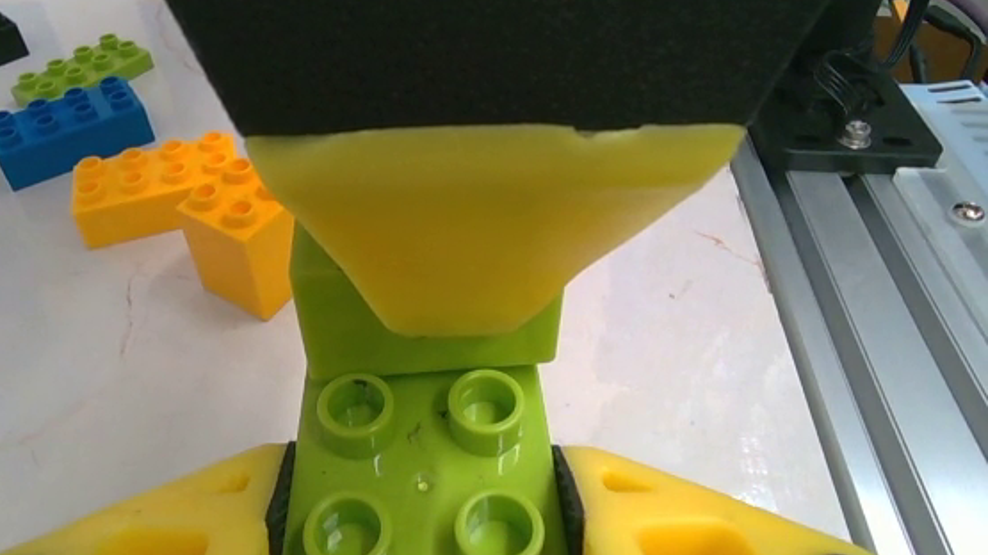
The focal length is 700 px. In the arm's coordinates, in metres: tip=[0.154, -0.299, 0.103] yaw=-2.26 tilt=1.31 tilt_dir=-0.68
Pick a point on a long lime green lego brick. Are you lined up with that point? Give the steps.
Long lime green lego brick: pixel (422, 523)
Where the gripper would land if it went straight down: (431, 488)
Error right in the image ~ 0.000 m
Error up in the image ~ -0.011 m
Image right, in the arm's axes = (cos(yaw), sin(yaw)) = (cos(-2.26), sin(-2.26)) = (-0.636, -0.772)
Image up, in the arm's axes = (-sin(yaw), cos(yaw)) = (0.772, -0.636)
Move = error right * image right + error up * image up = 0.000 * (-0.636, -0.772) + (-0.011) * (0.772, -0.636) = (-0.008, 0.007) m
Target = tip + move = (0.154, -0.299) + (-0.008, 0.007) = (0.146, -0.292) m
Distance to move = sqrt((-0.008)**2 + 0.007**2) = 0.011 m
Lined up (within 0.02 m)? 0.011 < 0.02, so yes
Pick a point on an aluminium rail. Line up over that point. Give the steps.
Aluminium rail: pixel (882, 303)
Where the gripper would land if it went straight down: (431, 488)
Error right in the image ~ 0.151 m
Error up in the image ~ 0.117 m
Image right, in the arm's axes = (cos(yaw), sin(yaw)) = (cos(-2.26), sin(-2.26)) = (-0.636, -0.772)
Image up, in the arm's axes = (-sin(yaw), cos(yaw)) = (0.772, -0.636)
Move = error right * image right + error up * image up = 0.151 * (-0.636, -0.772) + 0.117 * (0.772, -0.636) = (-0.006, -0.191) m
Target = tip + move = (0.154, -0.299) + (-0.006, -0.191) = (0.148, -0.490) m
Distance to move = sqrt((-0.006)**2 + (-0.191)**2) = 0.191 m
Lined up before moving (within 0.02 m)? 0.191 >= 0.02, so no
